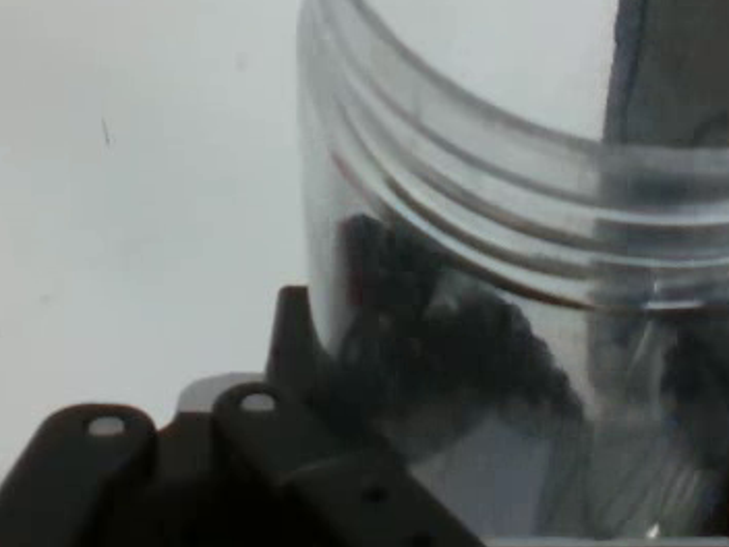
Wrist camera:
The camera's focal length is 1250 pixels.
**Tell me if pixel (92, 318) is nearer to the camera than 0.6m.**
yes

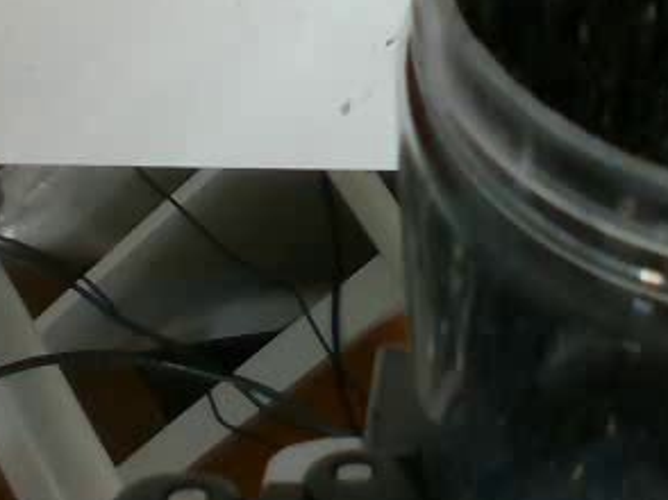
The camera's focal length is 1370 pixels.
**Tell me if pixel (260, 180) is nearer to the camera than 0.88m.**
no

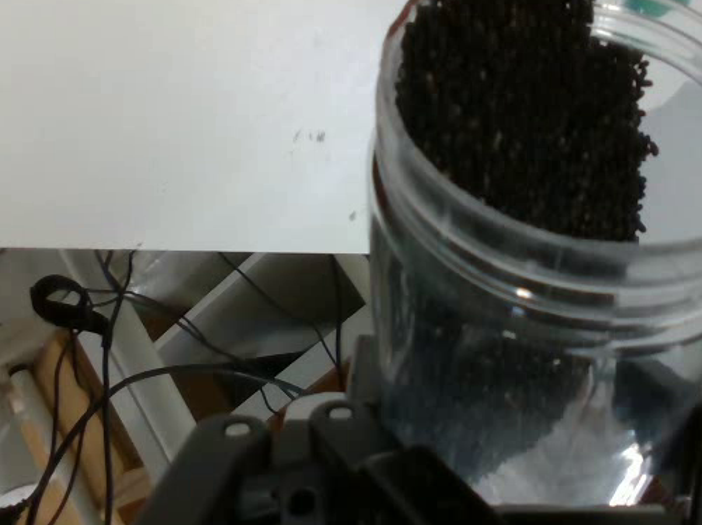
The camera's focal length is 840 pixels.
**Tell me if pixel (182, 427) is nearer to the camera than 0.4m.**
no

